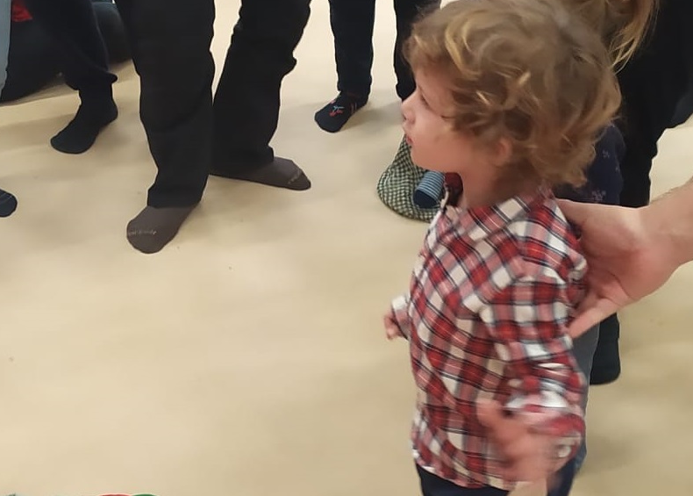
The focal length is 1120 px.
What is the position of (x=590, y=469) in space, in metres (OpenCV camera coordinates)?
(0.43, 0.40, 2.11)

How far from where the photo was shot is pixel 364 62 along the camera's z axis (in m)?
3.04

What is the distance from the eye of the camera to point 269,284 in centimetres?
249

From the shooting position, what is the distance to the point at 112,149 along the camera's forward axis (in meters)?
2.92

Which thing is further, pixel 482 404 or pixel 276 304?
pixel 276 304

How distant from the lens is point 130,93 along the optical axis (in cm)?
317

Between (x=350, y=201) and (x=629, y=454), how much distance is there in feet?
3.13

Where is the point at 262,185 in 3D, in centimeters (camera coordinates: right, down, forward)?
(-21, -16, 282)

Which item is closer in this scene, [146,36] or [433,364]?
[433,364]

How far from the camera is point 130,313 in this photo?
2.36m

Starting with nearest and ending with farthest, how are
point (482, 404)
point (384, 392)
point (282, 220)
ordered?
point (482, 404) < point (384, 392) < point (282, 220)

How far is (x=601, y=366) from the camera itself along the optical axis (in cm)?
228

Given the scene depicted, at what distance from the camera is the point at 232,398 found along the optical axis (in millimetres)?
2166

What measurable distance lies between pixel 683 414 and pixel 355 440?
24.9 inches

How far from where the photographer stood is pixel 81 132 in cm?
291

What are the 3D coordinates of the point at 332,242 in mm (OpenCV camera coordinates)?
(-35, -13, 2642)

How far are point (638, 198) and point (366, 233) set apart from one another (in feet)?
2.19

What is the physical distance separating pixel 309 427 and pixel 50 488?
0.50 m

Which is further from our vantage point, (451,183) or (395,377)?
(395,377)

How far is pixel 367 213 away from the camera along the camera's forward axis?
2.75 m

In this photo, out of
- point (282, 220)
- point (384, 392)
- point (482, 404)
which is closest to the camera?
point (482, 404)

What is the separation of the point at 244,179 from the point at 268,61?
33cm

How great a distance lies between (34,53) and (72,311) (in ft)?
3.43
